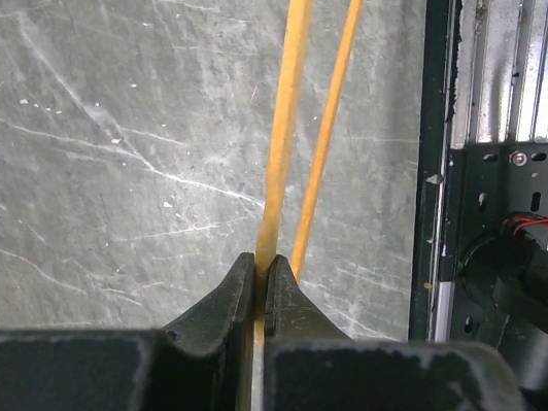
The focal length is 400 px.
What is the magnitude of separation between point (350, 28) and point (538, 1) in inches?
5.11

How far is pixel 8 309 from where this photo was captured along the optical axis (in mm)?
405

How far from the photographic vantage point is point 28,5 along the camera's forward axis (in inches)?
12.60

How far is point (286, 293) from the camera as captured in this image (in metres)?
0.109

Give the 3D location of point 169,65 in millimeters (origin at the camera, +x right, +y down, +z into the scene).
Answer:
(-82, -110, 320)

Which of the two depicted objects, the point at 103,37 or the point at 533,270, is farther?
the point at 103,37

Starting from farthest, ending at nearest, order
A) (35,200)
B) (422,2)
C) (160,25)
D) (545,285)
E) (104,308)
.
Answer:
(104,308) > (35,200) > (160,25) > (422,2) > (545,285)

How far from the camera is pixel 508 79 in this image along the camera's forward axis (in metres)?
0.294

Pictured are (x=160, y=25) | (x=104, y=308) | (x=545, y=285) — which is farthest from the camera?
(x=104, y=308)

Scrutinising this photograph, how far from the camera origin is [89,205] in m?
0.362

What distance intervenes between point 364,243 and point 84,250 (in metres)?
0.255

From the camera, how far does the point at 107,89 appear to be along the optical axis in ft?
1.087

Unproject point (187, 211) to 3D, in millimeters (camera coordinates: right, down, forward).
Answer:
(-75, 6, 353)

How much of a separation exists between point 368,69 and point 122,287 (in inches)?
11.48

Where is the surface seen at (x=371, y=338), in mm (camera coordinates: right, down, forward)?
(91, 124, 370)

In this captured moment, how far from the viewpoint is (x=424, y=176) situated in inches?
12.88

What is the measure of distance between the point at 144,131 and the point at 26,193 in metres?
0.130

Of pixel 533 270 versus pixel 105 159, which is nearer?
pixel 533 270

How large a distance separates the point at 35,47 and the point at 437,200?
13.73 inches

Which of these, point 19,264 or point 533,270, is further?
point 19,264

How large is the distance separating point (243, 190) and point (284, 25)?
0.132 m

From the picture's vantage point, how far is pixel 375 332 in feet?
1.202

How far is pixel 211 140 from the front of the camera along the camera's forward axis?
1.094ft
